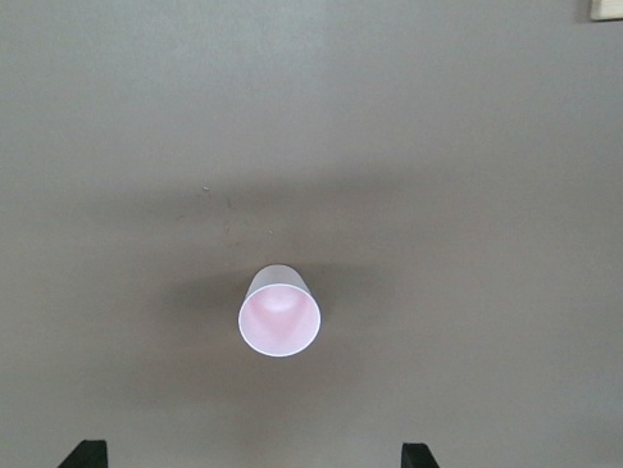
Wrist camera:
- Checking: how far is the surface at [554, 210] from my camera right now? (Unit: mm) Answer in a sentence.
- The surface at [554, 210] sits about 541 mm away.
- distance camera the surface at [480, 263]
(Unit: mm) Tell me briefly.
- Depth: 550 mm.
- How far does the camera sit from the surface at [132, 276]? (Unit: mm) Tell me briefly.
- Around 512 mm.
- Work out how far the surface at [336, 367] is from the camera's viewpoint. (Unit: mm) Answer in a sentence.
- That's 572 mm.
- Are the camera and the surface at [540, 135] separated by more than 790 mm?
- No.
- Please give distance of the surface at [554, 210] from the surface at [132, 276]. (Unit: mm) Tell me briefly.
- About 452 mm, straight-line.
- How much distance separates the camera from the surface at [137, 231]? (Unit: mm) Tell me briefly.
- 498 mm from the camera.
